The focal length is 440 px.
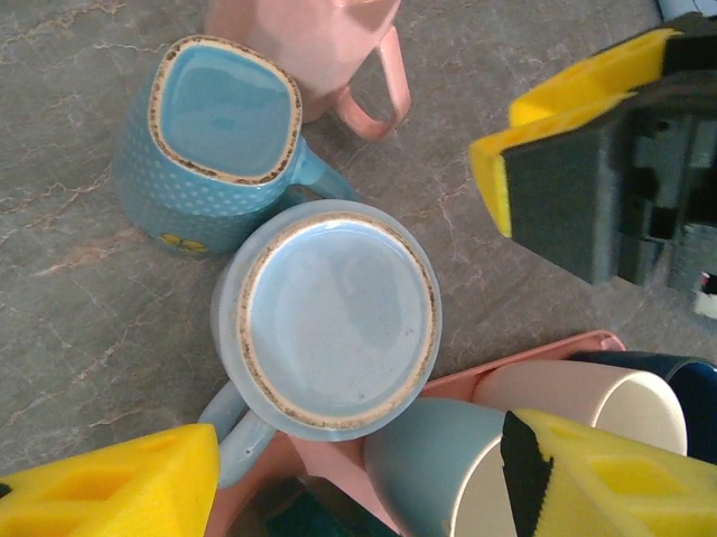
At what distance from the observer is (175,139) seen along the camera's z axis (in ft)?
0.469

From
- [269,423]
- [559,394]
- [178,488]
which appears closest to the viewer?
[178,488]

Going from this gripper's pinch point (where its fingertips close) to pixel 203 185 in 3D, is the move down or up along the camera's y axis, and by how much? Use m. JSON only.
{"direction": "up", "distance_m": 0.064}

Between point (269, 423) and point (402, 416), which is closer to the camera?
point (269, 423)

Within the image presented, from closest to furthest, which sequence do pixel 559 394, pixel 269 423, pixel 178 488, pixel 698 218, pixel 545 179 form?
pixel 178 488, pixel 698 218, pixel 545 179, pixel 269 423, pixel 559 394

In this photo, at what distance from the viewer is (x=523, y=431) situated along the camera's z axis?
0.080 metres

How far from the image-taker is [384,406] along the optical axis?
190 mm

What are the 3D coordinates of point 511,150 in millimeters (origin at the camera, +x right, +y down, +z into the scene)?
(52, -39, 143)

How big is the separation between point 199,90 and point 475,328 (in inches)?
9.63

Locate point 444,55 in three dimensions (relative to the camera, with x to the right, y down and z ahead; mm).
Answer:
(67, -157, 322)

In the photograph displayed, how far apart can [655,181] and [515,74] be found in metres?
0.268

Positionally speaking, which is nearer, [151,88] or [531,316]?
[151,88]

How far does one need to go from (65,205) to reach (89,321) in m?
0.059

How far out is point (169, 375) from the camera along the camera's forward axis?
0.233m

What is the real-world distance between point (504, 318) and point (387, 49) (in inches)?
8.35

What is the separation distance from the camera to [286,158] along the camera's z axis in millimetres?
158

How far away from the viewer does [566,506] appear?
6.4 centimetres

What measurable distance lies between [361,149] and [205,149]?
6.17 inches

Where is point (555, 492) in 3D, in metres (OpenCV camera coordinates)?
(0.031, 0.035, 0.068)

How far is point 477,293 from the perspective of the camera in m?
0.322

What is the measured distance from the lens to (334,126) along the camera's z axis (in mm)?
281

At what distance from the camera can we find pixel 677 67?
0.148 meters

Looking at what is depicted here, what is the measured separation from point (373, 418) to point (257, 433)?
0.049 meters

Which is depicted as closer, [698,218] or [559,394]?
[698,218]

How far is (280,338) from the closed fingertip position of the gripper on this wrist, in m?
0.086

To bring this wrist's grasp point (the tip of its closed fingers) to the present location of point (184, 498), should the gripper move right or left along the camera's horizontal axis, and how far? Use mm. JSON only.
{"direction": "left", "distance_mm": 32}

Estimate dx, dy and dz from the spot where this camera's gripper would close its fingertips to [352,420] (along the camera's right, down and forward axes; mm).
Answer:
(-2, 28, 89)
